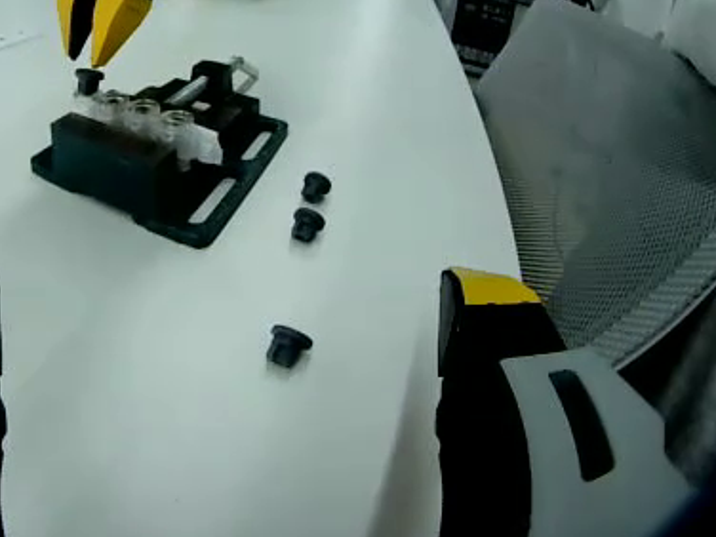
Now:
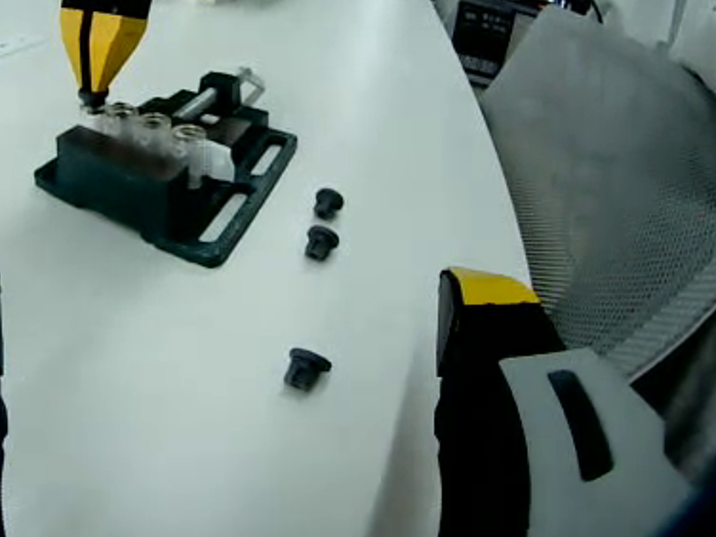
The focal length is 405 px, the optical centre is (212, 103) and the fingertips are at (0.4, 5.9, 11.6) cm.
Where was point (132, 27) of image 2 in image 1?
[135, 3]
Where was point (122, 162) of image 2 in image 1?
[115, 147]
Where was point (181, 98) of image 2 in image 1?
[174, 86]
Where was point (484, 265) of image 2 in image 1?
[483, 263]
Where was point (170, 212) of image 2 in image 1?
[159, 194]
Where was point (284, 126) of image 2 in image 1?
[275, 113]
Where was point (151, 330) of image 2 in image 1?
[141, 309]
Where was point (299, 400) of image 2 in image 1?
[282, 377]
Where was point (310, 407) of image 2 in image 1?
[293, 385]
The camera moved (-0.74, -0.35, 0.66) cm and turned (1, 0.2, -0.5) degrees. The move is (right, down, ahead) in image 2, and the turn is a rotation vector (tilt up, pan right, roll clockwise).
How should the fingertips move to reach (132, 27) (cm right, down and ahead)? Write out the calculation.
In image 1: (135, 3)
Lens distortion: too large to triangulate
Depth ≈ 21.2 cm
Right of the camera ≈ -4.3 cm
Down from the camera ≈ -4.1 cm
From the fingertips = (right, down, depth) - fingertips = (-4.3, -4.1, 21.2) - (0.4, 5.9, 11.6) = (-4.7, -10.0, 9.6) cm
Is that point where the fingertips would close? no
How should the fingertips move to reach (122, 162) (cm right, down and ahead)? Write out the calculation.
In image 1: (115, 147)
Lens distortion: too large to triangulate
Depth ≈ 20.3 cm
Right of the camera ≈ -4.6 cm
Down from the camera ≈ 3.1 cm
From the fingertips = (right, down, depth) - fingertips = (-4.6, 3.1, 20.3) - (0.4, 5.9, 11.6) = (-5.0, -2.8, 8.7) cm
Is that point where the fingertips would close? no
